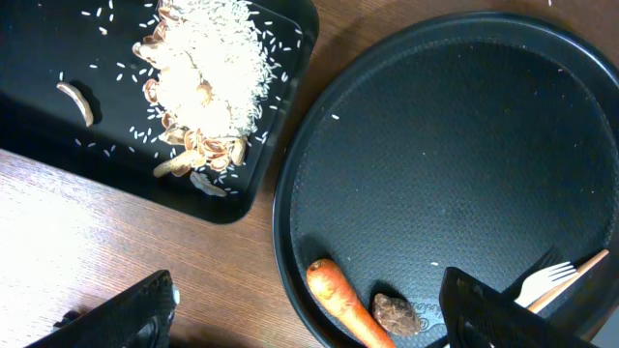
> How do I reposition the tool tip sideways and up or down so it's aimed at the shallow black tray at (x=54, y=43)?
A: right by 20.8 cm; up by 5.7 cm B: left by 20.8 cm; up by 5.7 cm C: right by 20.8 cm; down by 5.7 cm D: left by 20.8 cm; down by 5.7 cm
B
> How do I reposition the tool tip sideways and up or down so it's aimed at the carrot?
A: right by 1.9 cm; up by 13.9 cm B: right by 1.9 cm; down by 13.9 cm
B
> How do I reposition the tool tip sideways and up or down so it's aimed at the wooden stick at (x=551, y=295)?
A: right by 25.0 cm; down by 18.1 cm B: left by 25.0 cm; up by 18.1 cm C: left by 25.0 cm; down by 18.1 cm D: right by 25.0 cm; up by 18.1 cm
A
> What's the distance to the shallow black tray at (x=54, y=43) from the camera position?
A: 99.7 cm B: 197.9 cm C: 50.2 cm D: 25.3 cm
D
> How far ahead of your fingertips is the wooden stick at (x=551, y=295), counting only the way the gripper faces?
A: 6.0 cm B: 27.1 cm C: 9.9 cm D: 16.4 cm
D
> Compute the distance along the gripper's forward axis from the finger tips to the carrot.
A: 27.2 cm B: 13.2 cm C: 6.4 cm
B
